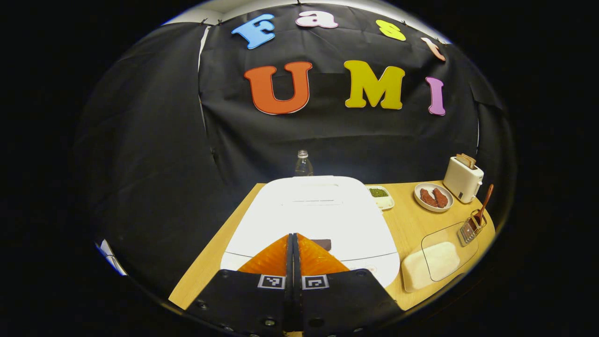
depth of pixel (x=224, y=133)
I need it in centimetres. 66.3 cm
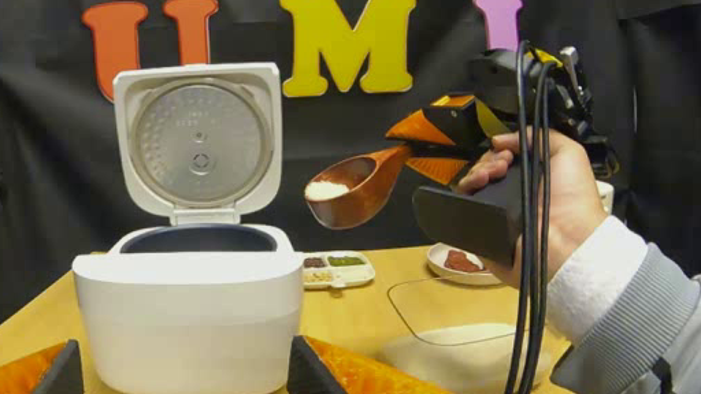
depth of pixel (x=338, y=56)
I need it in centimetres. 95.4 cm
